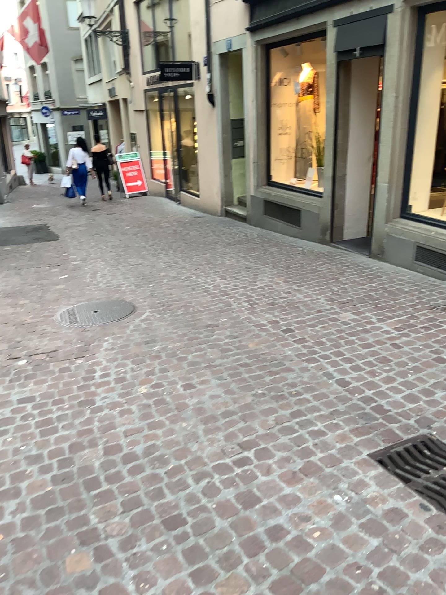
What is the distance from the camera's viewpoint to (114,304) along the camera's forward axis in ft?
15.2

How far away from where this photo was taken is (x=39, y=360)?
11.5 ft

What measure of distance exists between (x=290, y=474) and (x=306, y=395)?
715 millimetres

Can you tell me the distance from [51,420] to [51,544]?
2.98ft

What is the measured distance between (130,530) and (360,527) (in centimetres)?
91

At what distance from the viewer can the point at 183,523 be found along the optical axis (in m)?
1.99

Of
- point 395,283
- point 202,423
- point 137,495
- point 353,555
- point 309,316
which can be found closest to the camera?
point 353,555

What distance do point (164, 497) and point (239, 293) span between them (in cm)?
280

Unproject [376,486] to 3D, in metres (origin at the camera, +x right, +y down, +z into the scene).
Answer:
(0.67, 0.84, 2.14)

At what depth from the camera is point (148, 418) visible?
273 cm

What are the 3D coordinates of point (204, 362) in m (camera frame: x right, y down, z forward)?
(-0.12, 0.49, 3.39)

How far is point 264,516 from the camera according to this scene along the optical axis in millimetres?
2008

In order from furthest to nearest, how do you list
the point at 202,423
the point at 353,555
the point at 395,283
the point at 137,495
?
1. the point at 395,283
2. the point at 202,423
3. the point at 137,495
4. the point at 353,555

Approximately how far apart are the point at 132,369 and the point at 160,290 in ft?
5.67

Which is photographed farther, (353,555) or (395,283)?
(395,283)

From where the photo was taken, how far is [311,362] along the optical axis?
3.30 metres

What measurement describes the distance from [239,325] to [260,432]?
1.52 meters

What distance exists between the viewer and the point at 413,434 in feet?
8.20

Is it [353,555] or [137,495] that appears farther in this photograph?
[137,495]

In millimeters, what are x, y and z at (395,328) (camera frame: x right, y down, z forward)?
(1299, 276, 3717)

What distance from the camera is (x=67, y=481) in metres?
2.27

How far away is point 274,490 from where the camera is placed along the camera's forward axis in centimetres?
215
